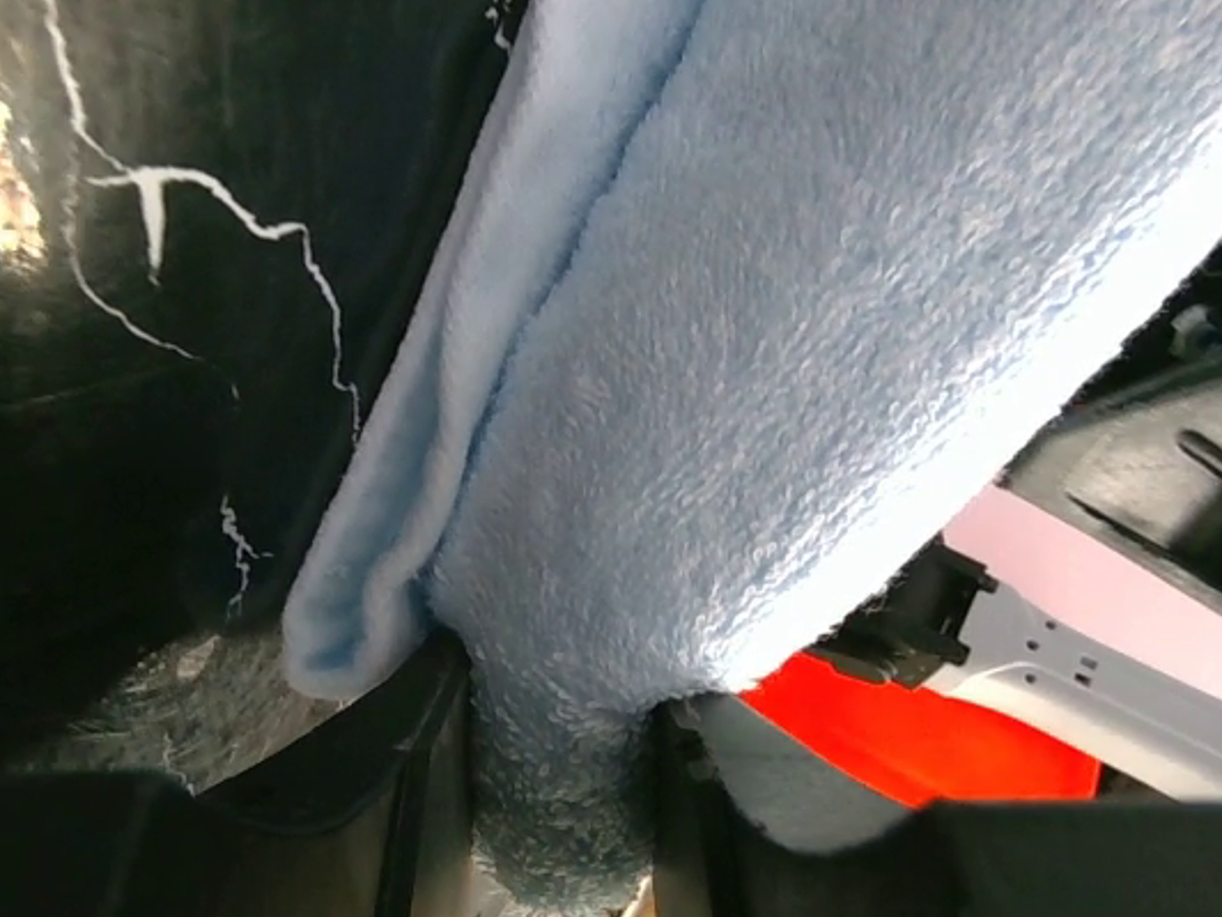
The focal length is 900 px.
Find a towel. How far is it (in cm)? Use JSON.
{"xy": [809, 219], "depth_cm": 9.2}
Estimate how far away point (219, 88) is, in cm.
7.7
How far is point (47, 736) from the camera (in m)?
0.095
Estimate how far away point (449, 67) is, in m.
0.105
